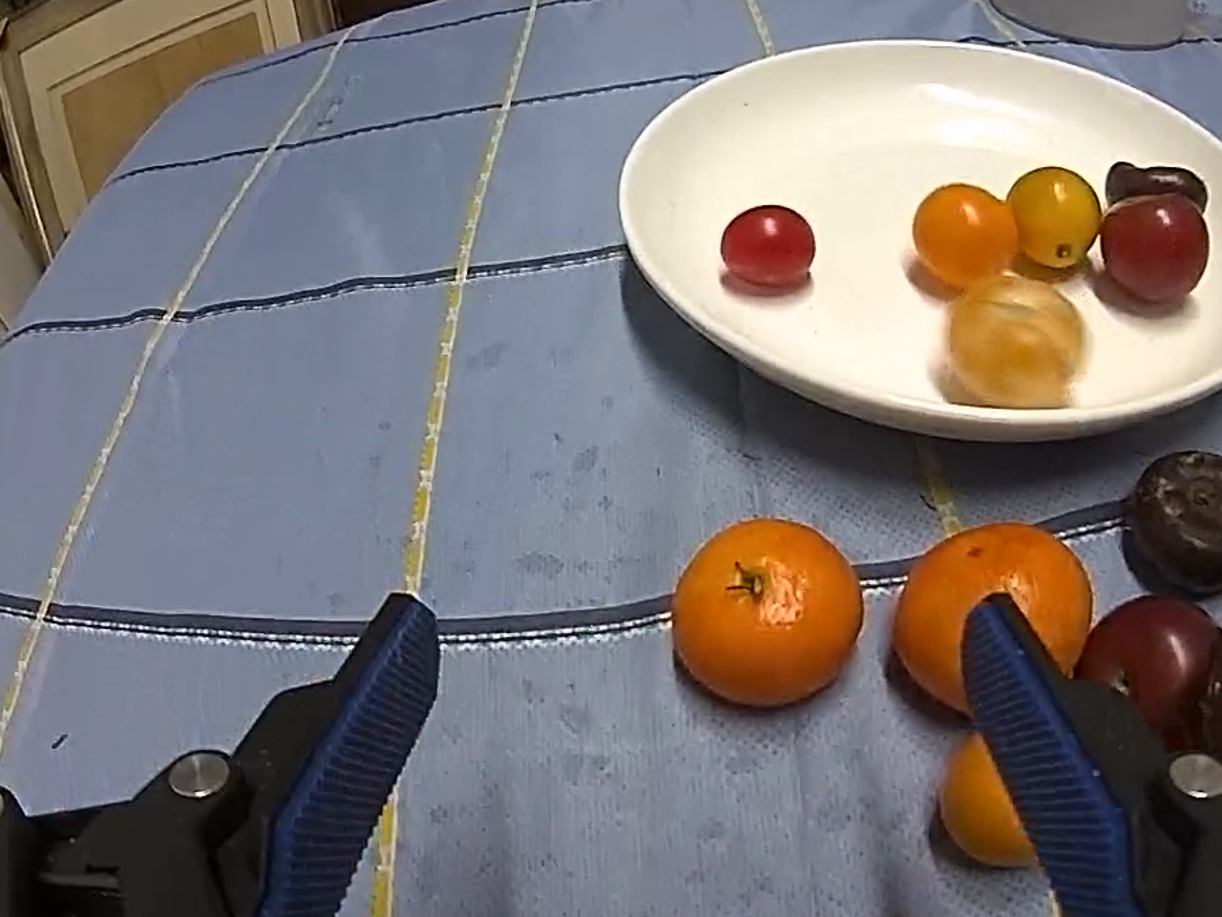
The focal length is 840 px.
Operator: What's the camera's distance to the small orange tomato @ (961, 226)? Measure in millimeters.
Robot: 268 mm
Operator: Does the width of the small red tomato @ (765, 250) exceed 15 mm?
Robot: yes
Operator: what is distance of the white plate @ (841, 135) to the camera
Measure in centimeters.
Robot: 36.2 cm
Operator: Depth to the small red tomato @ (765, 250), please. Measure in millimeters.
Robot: 273 mm
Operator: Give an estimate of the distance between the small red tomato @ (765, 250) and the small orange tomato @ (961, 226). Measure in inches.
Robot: 2.7 in
